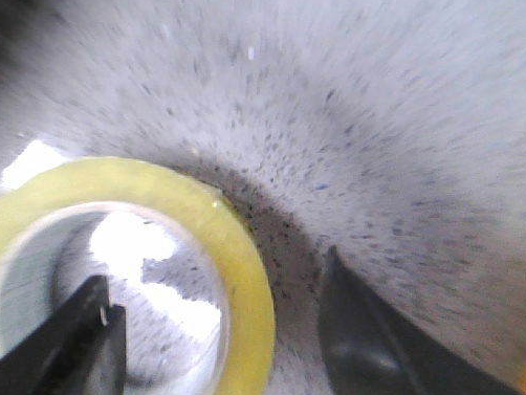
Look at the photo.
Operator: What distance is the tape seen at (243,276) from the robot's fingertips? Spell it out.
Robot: Five centimetres
